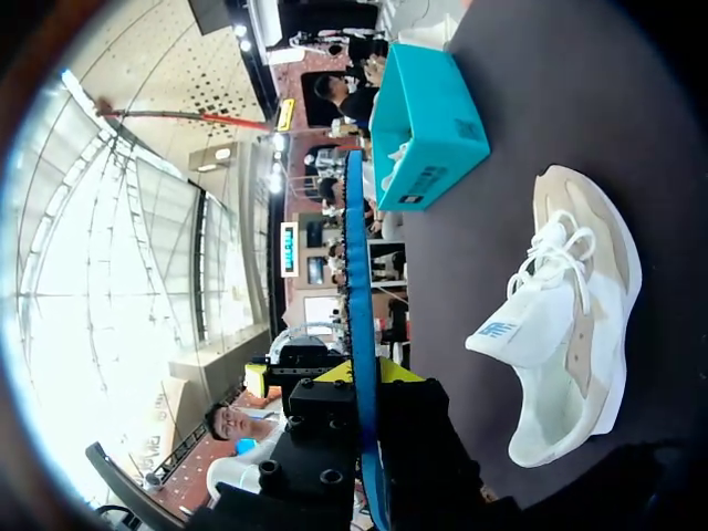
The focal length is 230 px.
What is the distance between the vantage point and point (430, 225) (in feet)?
2.06

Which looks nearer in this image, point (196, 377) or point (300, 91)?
point (196, 377)

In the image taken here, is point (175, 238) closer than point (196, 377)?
No

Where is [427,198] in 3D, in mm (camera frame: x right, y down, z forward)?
(145, -185, 553)

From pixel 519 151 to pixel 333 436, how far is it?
0.37 m

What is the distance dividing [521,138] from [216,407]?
144.1 centimetres

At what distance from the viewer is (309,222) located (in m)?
6.41

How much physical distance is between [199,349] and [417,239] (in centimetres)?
616.3

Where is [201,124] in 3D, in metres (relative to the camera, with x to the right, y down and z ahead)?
(-4.509, -3.966, 4.065)

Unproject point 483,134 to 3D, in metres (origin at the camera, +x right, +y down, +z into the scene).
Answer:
(0.195, -0.236, 0.314)

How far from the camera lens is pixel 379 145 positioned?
67.1cm

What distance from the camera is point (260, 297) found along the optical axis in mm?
6669

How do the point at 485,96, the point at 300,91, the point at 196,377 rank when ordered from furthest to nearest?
1. the point at 300,91
2. the point at 196,377
3. the point at 485,96

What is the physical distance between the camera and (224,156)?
4.91m

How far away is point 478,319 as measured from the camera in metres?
0.41

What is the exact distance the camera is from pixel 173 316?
153.71 inches

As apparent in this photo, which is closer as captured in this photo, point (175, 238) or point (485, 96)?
point (485, 96)

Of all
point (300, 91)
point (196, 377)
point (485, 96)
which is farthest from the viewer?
point (300, 91)

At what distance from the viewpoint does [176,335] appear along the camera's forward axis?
388.1cm

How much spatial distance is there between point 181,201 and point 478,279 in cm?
673.3

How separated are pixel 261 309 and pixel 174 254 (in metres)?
3.27

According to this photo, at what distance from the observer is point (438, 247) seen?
0.59 metres

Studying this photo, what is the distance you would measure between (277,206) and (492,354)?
710.9 centimetres
